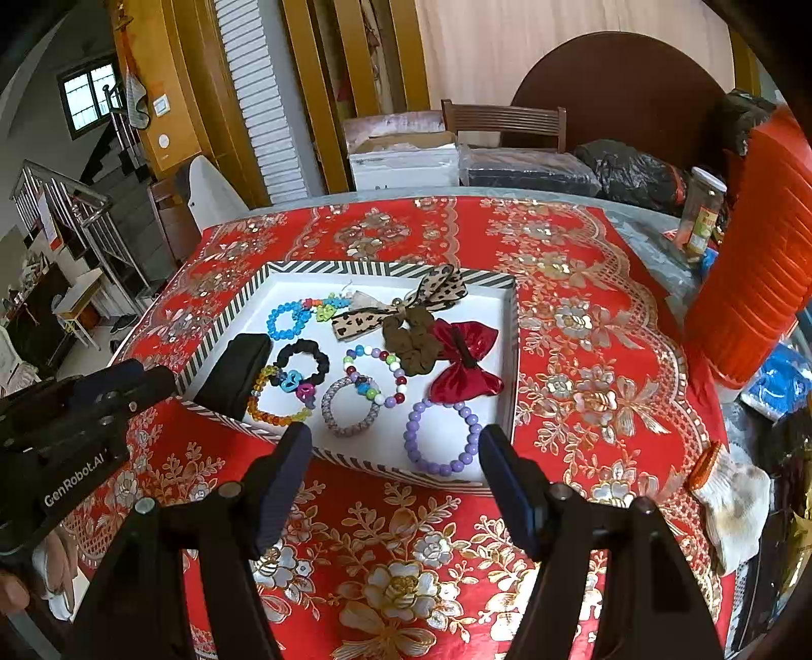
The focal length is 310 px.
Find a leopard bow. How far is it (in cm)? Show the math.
Pixel: (441, 287)
Opposite edges: (332, 323), (462, 280)
Size in pixels = √((462 - 332)² + (323 - 280)²) = 137 px
Real size ≈ 14.0 cm
Depth = focal length × real size / size in pixels = 310 × 14.0 / 137 = 31.7 cm
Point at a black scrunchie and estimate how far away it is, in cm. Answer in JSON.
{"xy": [308, 347], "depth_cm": 30.5}
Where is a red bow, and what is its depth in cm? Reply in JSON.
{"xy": [466, 342], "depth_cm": 28.6}
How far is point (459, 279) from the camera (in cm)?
30.2
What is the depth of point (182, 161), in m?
0.893
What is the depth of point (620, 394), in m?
0.239
